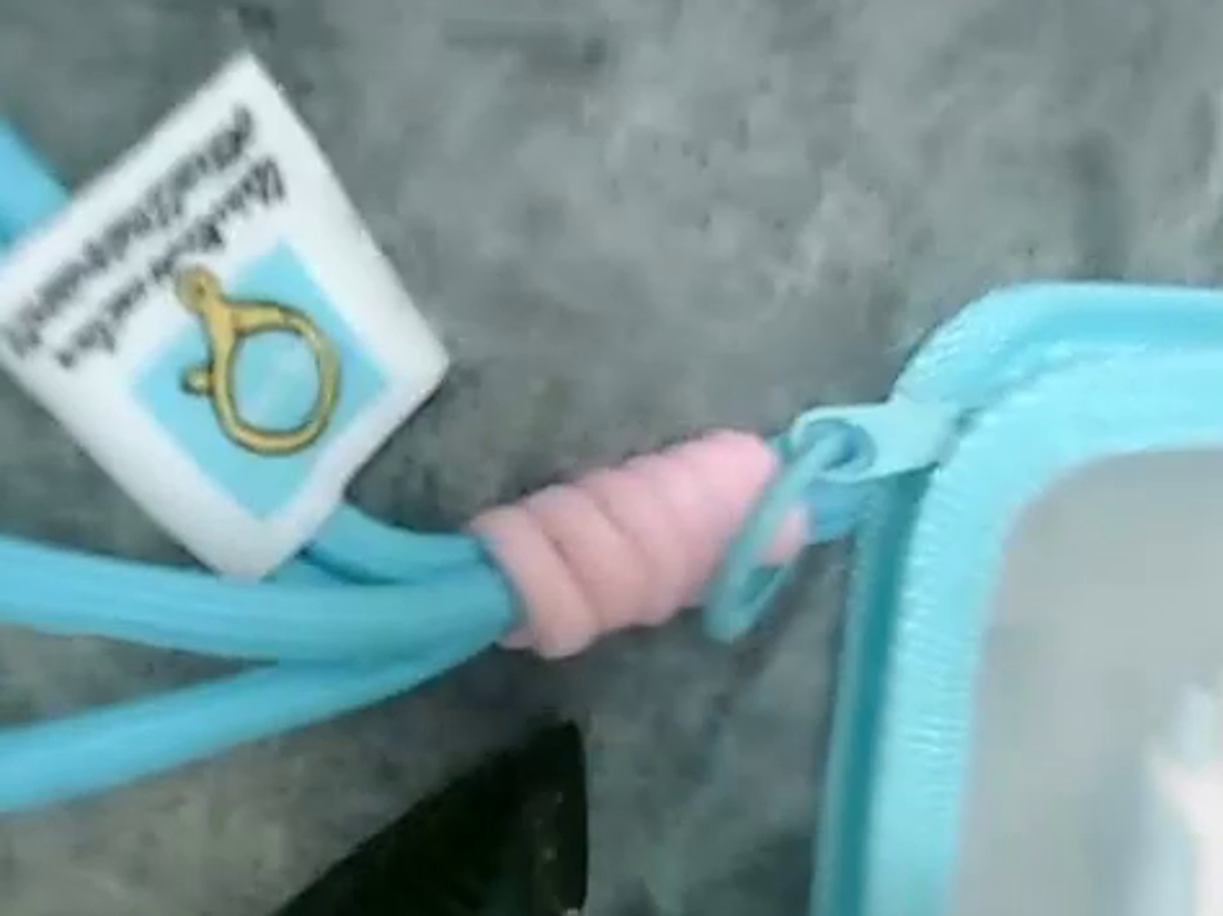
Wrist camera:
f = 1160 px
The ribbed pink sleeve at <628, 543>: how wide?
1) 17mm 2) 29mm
1
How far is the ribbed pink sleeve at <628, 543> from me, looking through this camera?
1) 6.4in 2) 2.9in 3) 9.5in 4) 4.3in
4
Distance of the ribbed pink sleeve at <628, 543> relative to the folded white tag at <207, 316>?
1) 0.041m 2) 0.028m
1
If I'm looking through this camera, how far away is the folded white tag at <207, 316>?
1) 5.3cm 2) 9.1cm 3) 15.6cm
2
